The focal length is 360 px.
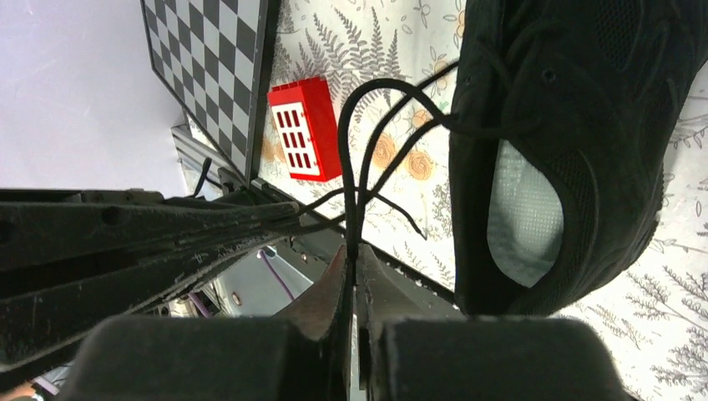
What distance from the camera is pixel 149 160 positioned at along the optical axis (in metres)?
0.73

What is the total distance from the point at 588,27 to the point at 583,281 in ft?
0.35

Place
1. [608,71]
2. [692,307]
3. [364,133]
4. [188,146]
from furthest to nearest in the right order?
[188,146]
[364,133]
[692,307]
[608,71]

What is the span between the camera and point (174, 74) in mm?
567

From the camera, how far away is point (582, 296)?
0.587ft

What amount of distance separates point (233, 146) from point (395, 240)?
0.924ft

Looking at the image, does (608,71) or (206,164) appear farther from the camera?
(206,164)

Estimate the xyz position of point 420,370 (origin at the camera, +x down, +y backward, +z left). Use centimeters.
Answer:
(1.4, -3.1, -0.5)

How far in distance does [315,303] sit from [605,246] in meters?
0.14

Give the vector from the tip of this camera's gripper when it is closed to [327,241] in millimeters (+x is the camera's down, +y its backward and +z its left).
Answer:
(28, -317, 37)

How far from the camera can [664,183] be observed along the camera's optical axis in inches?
7.65

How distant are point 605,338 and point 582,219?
0.532 ft

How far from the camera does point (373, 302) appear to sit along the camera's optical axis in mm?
84

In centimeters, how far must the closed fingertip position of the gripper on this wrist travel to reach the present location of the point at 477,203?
8.1

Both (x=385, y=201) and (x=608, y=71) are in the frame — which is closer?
(x=608, y=71)

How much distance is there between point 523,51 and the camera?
129mm

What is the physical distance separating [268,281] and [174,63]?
401 millimetres

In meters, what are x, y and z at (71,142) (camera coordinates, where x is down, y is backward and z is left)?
(-0.109, -0.626, 0.502)

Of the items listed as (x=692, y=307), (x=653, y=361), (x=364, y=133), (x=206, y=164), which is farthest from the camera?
(x=206, y=164)

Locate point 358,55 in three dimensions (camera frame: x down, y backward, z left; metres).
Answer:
(-0.129, -0.311, -0.001)

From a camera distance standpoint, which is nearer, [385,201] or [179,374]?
[179,374]

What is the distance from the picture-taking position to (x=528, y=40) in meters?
0.13

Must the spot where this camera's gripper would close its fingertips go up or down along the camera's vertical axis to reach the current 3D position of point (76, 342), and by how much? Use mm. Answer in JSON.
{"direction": "down", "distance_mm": 34}

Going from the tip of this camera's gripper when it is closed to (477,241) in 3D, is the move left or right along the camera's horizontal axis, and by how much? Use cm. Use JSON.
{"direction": "right", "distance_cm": 6.9}

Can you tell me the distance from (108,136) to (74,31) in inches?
6.97

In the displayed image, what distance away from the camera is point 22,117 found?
567mm

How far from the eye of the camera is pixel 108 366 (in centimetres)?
3.1
